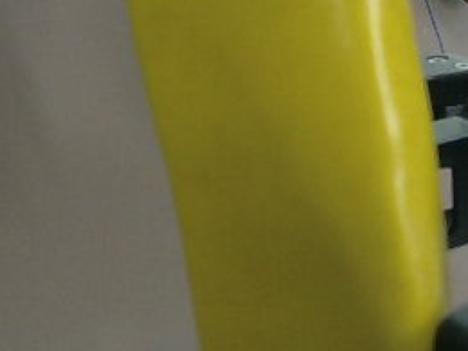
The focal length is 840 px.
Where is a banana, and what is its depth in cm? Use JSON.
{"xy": [269, 6], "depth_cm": 12.1}
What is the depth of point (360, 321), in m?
0.13
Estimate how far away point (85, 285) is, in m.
0.46
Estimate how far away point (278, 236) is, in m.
0.13
